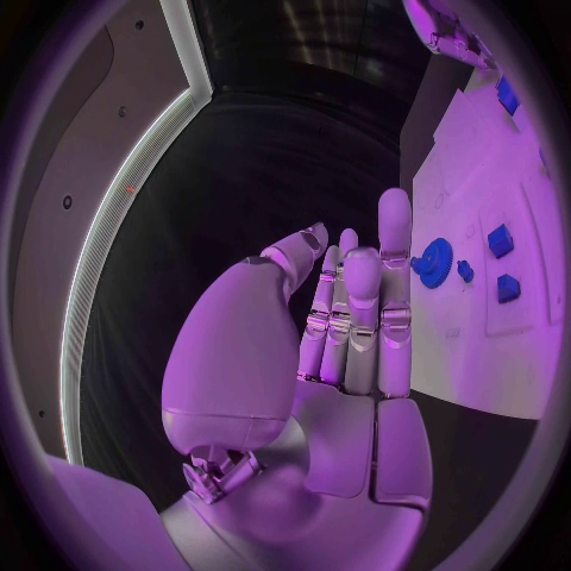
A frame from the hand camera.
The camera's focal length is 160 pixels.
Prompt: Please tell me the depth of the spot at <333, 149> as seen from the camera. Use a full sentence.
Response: Along the camera's viewing axis, the spot at <333, 149> is 707 millimeters out.

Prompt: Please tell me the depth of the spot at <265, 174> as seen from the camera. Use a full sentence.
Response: Along the camera's viewing axis, the spot at <265, 174> is 710 millimeters out.

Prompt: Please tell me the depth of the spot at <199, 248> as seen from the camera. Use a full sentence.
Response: Along the camera's viewing axis, the spot at <199, 248> is 683 millimeters out.

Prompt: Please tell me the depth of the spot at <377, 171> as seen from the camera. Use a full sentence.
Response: Along the camera's viewing axis, the spot at <377, 171> is 668 millimeters out.

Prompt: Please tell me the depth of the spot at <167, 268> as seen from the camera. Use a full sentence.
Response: Along the camera's viewing axis, the spot at <167, 268> is 687 millimeters out.

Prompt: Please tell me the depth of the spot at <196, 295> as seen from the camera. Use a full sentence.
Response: Along the camera's viewing axis, the spot at <196, 295> is 641 millimeters out.

